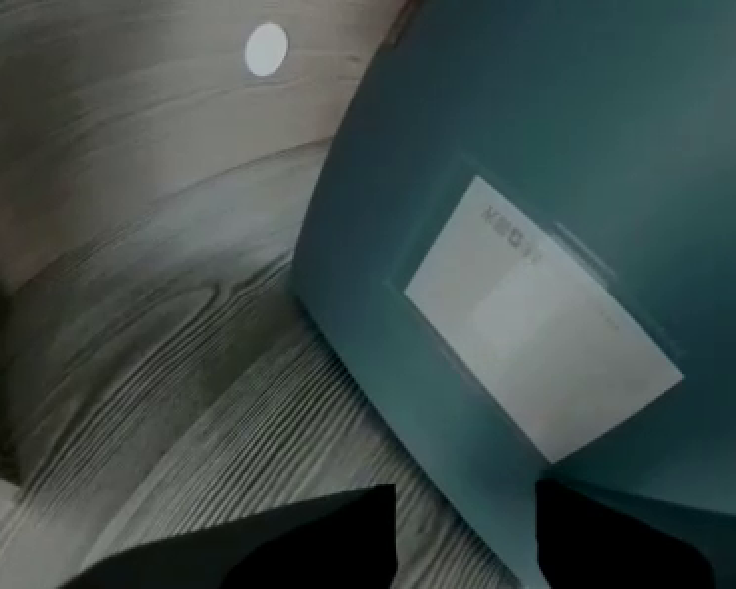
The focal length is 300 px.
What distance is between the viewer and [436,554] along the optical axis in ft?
0.369

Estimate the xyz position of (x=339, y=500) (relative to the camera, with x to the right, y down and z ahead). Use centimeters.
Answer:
(-1.0, 5.3, 7.0)

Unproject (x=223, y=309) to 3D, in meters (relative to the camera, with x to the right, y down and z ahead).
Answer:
(-0.092, 0.008, 0.195)

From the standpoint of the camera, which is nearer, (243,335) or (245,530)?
(245,530)

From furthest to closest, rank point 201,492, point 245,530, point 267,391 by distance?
point 267,391 > point 201,492 > point 245,530

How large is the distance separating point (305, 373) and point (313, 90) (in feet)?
1.062

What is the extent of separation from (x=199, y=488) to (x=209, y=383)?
5.5 centimetres

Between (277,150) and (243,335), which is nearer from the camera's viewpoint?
(243,335)

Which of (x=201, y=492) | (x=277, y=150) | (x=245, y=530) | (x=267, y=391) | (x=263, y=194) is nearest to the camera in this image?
(x=245, y=530)

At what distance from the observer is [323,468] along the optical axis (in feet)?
0.455

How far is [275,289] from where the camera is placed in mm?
214

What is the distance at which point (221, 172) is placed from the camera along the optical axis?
0.305 metres

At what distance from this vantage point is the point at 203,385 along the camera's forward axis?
0.522 feet

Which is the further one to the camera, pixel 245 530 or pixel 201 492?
pixel 201 492

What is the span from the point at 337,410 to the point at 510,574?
13.1cm

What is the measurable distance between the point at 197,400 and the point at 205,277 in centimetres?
8.9

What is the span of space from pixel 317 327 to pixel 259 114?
0.244m

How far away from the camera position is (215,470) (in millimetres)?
131

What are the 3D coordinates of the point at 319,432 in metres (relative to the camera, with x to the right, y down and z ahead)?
(-0.028, 0.071, 0.151)

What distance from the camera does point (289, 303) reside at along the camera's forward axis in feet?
0.680

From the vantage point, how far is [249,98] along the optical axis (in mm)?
279

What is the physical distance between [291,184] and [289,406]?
0.232m

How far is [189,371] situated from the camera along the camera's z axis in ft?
0.536
